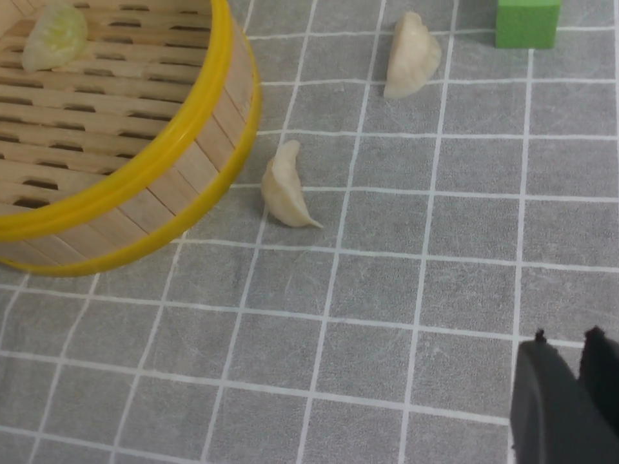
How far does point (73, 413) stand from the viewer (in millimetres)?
331

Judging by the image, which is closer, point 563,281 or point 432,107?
point 563,281

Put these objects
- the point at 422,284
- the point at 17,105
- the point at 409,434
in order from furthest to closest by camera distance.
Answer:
the point at 17,105
the point at 422,284
the point at 409,434

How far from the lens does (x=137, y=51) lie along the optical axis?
406mm

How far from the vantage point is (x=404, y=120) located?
0.36m

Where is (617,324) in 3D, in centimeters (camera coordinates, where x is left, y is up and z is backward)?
(-14.9, -4.5, -27.8)

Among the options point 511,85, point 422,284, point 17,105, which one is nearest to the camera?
point 422,284

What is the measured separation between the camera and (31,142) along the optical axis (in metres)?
0.39

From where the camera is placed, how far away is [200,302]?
1.122 feet

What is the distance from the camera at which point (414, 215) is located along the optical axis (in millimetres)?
332

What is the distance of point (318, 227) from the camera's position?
1.122ft

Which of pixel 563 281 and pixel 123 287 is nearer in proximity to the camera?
pixel 563 281

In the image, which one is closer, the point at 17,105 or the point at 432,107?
the point at 432,107

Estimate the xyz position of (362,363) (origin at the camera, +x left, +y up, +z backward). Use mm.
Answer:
(-28, -68, -302)

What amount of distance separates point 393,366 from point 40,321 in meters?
0.22

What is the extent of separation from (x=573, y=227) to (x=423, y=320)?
3.70 inches

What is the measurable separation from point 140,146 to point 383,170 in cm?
15.0

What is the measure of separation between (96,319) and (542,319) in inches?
9.93

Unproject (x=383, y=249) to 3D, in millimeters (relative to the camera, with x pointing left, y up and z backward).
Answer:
(-42, -10, -327)

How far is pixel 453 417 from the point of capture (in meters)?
0.28

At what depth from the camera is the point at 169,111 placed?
1.225 feet

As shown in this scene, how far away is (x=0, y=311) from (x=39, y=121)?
0.12 meters

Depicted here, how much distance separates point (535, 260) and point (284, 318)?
0.14 meters
